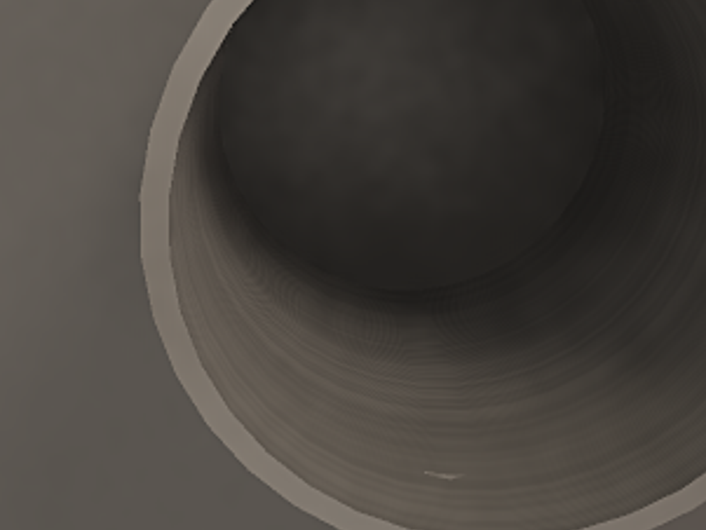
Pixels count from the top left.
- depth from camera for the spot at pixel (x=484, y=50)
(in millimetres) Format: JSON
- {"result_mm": 190}
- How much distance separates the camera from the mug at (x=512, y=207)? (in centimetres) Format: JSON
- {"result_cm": 19.9}
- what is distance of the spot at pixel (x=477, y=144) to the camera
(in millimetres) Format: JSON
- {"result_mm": 195}
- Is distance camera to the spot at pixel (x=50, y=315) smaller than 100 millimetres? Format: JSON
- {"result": false}
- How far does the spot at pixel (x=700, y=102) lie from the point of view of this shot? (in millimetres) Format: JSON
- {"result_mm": 149}
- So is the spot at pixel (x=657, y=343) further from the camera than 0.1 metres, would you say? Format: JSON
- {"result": true}
